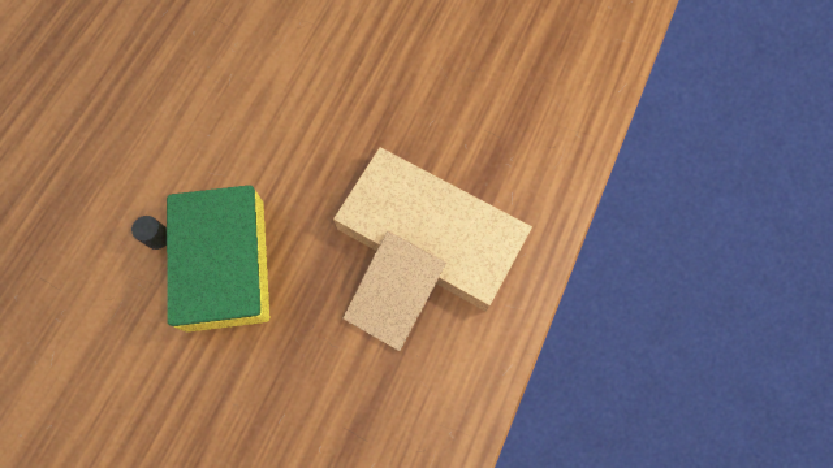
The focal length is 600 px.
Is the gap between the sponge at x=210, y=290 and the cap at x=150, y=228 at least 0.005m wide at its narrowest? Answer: Yep
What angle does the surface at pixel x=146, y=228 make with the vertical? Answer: 90 deg
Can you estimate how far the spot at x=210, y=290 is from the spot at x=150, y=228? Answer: 0.072m
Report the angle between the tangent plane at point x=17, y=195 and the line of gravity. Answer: 90 deg
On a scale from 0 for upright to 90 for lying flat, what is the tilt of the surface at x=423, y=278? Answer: 66 deg
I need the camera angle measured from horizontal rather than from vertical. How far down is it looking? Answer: 72 deg
